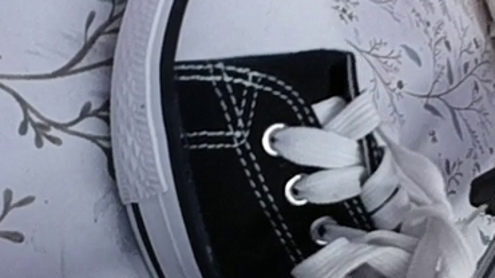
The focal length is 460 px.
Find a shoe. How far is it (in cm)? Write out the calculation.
Position in the image: (273, 173)
Edges: (143, 250), (431, 164)
Apparent span = sqrt((431 - 143)^2 + (250 - 164)^2) = 301 px
Real span ≈ 9.0 cm
Depth = focal length * real span / apparent span = 460 * 9.0 / 301 = 13.8 cm
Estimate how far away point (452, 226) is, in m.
0.12
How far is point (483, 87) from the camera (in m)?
0.39
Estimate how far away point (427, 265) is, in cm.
12.3
